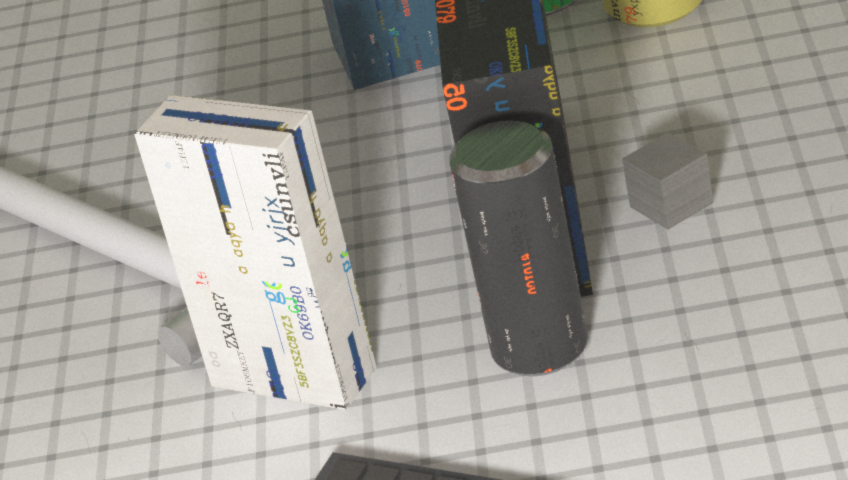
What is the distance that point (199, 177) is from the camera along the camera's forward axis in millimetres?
1218

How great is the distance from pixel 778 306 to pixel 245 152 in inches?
11.97

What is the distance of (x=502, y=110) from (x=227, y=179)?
15.0cm

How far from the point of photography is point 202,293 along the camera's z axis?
1272 millimetres

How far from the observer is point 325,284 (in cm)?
124.0

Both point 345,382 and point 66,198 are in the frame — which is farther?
point 66,198

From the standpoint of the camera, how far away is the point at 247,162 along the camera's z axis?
47.06 inches

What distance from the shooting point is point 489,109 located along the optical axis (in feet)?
4.092

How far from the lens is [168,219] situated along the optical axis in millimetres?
1248

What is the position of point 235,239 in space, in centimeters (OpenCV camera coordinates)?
(-9.7, 0.0, 123.4)

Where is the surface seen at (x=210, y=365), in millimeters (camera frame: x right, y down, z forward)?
(-117, 69, 1305)

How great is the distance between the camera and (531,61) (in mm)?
1241

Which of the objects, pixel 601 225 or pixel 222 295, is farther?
pixel 601 225

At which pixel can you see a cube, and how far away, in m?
(668, 180), 1.340 m

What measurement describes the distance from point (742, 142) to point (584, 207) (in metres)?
0.106

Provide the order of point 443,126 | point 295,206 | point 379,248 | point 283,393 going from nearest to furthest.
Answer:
point 295,206 → point 283,393 → point 379,248 → point 443,126

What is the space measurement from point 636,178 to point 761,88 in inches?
5.58

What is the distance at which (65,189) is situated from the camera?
1.511 meters
